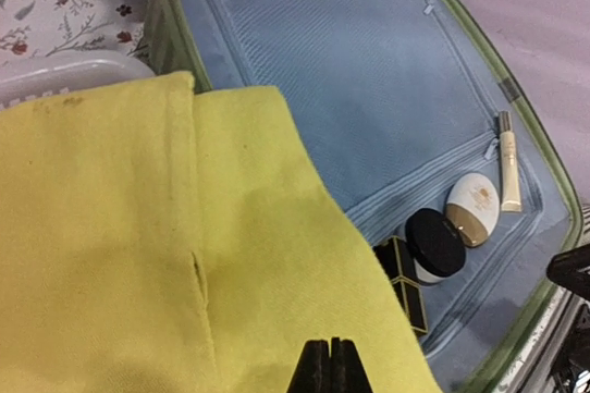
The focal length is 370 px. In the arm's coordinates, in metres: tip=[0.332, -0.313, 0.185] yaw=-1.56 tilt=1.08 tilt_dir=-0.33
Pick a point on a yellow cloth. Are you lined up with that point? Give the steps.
Yellow cloth: pixel (114, 260)
Spot straight below the gripper: (270, 355)
Offset right in the image: about -0.062 m
Offset up in the image: about 0.029 m
Image right, in the arm's axes = (cos(yaw), sin(yaw)) = (cos(-1.56), sin(-1.56)) = (0.011, -1.000)
Image up, in the arm's axes = (-sin(yaw), cos(yaw)) = (1.000, 0.011)
Move = offset right * image right + offset up * image up = -0.062 * (0.011, -1.000) + 0.029 * (1.000, 0.011) = (0.028, 0.062) m
Goal = tip + move = (0.332, -0.313) + (0.028, 0.062) = (0.360, -0.251) m
Distance to move = sqrt(0.028^2 + 0.062^2) = 0.068 m
Lined up (within 0.02 m)? 0.068 >= 0.02, so no
